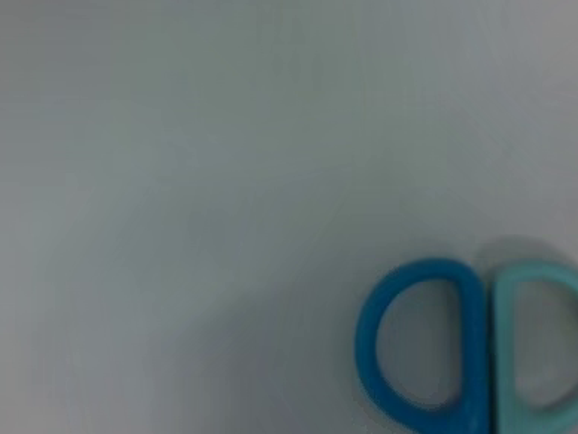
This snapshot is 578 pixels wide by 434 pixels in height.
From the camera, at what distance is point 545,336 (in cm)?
18.8

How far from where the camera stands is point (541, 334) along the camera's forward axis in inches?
7.41

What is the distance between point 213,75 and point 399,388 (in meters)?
0.075

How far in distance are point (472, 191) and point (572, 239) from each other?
0.023 metres

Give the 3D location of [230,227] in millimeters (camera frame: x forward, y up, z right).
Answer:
(187, -2, -12)

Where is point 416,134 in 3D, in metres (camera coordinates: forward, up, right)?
(0.189, 0.017, 0.027)

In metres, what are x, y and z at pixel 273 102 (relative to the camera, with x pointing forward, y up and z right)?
(0.188, 0.024, -0.003)

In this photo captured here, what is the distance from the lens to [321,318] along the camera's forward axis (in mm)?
187

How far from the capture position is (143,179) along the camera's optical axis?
18.6 cm

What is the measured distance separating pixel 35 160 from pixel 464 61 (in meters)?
0.092

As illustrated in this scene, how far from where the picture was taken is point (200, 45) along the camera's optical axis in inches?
7.39

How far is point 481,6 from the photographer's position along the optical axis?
19.0cm

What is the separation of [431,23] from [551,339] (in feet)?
0.229

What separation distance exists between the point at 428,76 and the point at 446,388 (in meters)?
0.064

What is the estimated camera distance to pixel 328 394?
7.33 inches

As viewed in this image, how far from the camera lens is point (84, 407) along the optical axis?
0.604ft

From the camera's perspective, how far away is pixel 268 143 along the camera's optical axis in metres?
0.187

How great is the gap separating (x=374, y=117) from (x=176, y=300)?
5.6 cm
